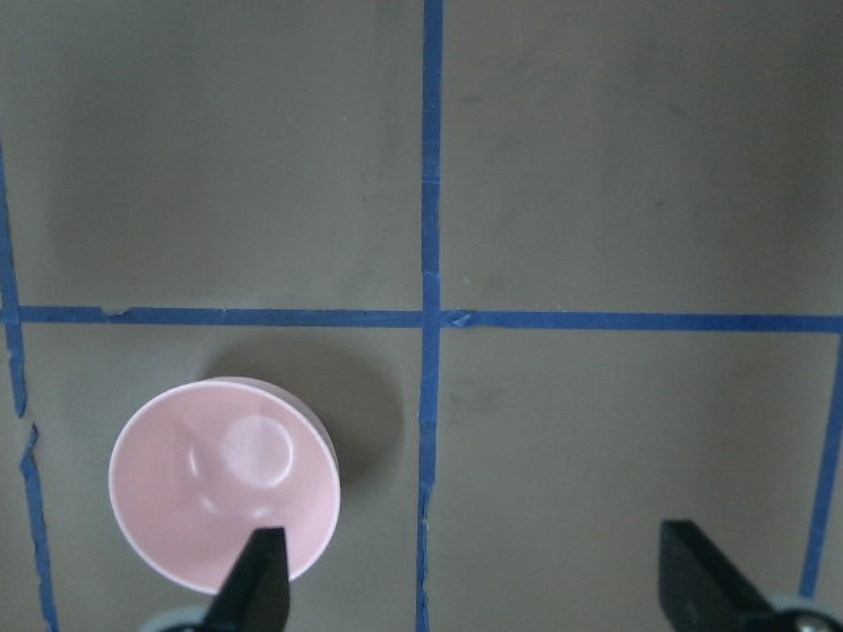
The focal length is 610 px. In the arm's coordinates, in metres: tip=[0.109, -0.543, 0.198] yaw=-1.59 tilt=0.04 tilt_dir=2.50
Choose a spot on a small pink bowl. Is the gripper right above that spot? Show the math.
Small pink bowl: at (224, 457)
Spot straight below the gripper: (455, 373)
Offset right in the image ≈ -0.138 m
Offset up in the image ≈ -0.049 m
Image right, in the arm's axes = (cos(yaw), sin(yaw)) = (cos(-1.59), sin(-1.59)) = (-0.019, -1.000)
Image up, in the arm's axes = (-sin(yaw), cos(yaw)) = (1.000, -0.019)
Move = offset right · image right + offset up · image up = -0.138 · (-0.019, -1.000) + (-0.049) · (1.000, -0.019) = (-0.046, 0.139) m
Target = tip + move = (0.109, -0.543) + (-0.046, 0.139) = (0.063, -0.404) m
Distance to move = √((-0.046)² + 0.139²) = 0.146 m
Lined up (within 0.02 m)? 0.146 ≥ 0.02, so no
